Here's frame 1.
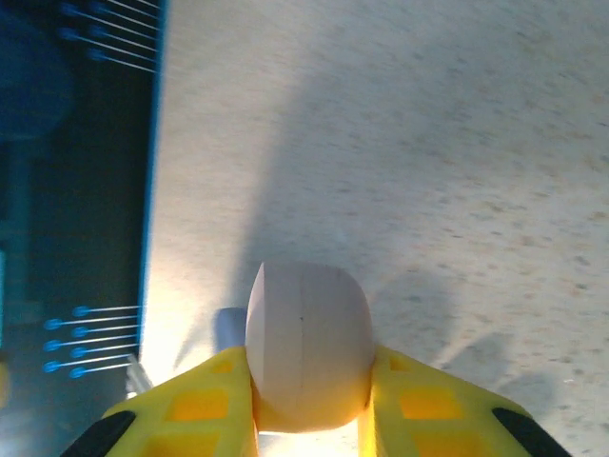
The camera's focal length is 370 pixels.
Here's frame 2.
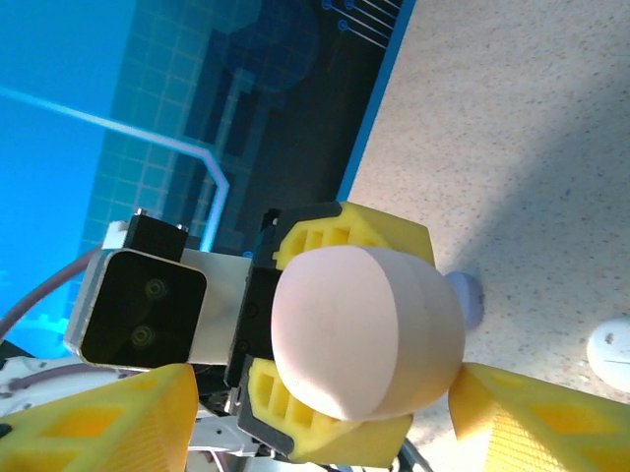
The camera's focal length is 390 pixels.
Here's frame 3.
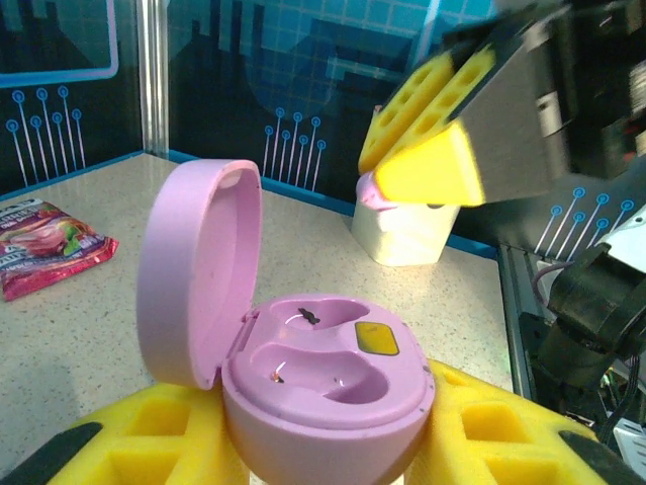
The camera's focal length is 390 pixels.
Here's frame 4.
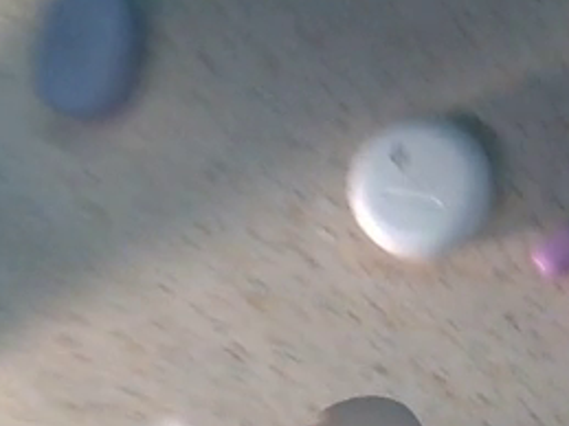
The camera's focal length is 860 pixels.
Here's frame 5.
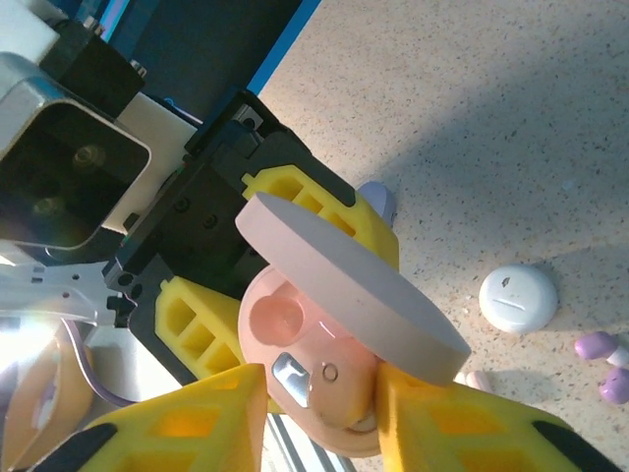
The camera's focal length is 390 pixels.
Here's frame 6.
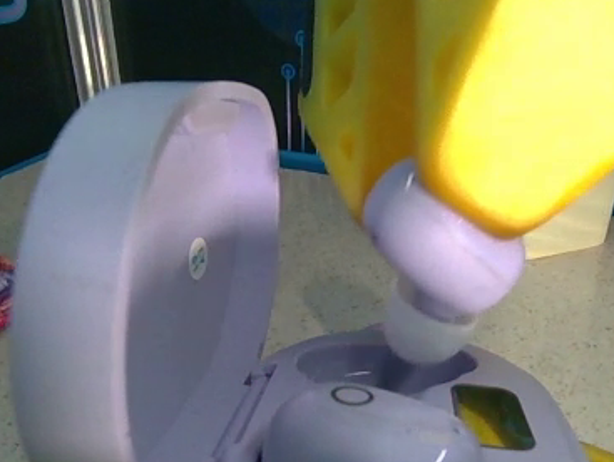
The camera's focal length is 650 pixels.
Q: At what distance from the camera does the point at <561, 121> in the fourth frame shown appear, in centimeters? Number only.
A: 29.4
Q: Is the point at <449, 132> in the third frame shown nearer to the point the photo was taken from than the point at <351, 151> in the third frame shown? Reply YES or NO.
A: YES
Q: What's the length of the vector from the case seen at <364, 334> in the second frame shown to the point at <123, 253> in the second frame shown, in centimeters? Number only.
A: 9.9
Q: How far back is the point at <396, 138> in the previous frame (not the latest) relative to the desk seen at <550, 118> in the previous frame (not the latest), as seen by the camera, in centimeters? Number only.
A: 9.8
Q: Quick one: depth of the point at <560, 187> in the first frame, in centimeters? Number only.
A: 16.0
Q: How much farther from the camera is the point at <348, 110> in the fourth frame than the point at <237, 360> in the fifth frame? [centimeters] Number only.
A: 20.0
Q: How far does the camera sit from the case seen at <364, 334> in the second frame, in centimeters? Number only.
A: 8.1
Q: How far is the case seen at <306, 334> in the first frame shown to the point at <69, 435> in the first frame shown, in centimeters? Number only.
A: 77.8
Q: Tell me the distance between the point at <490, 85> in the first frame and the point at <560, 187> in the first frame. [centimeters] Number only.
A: 6.3
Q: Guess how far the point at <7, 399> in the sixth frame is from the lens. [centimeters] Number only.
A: 40.1
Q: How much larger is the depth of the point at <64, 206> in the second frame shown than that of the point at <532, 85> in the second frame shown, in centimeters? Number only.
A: 21.3
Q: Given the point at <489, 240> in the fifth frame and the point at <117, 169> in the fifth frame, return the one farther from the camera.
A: point at <489, 240> in the fifth frame
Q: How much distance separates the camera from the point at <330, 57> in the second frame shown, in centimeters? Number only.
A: 68.8
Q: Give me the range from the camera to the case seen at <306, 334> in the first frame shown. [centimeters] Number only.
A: 7.4
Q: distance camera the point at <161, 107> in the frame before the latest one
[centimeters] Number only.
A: 13.9
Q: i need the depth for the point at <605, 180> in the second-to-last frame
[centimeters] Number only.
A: 26.5
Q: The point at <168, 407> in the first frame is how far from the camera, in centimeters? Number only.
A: 6.5
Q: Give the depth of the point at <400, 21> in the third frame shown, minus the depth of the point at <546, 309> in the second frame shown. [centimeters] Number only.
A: 29.6
